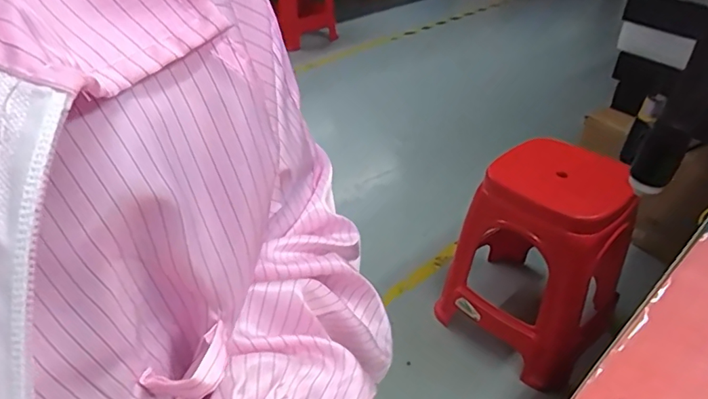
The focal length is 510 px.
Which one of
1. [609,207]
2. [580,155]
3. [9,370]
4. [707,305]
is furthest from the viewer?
[580,155]

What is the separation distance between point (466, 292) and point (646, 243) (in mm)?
730

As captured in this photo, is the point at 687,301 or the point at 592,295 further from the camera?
the point at 592,295

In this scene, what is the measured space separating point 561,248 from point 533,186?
0.449 feet

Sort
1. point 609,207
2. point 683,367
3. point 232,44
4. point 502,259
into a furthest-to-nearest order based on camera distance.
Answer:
point 502,259 > point 609,207 > point 683,367 > point 232,44

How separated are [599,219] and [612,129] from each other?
2.515 feet

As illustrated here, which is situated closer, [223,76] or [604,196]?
[223,76]

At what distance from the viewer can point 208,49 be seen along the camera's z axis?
158 mm

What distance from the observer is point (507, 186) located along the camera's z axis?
105.5cm

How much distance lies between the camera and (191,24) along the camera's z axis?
0.494 feet

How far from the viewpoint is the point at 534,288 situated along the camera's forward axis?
4.891ft

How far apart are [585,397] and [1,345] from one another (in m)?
0.265

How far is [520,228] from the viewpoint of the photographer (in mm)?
1071

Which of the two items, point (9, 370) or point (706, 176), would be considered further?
point (706, 176)

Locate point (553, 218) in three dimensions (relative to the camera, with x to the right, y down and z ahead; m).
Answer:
(0.394, 0.037, 1.012)

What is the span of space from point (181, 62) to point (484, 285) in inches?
60.86

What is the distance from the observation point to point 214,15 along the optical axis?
15.3cm

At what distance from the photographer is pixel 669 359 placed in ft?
0.951

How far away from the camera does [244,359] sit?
0.626ft

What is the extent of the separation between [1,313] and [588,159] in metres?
1.233

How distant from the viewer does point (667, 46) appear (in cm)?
155.0

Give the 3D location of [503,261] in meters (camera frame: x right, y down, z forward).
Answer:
(0.444, 0.184, 1.517)

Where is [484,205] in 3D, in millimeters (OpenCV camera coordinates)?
(287, 14, 1130)
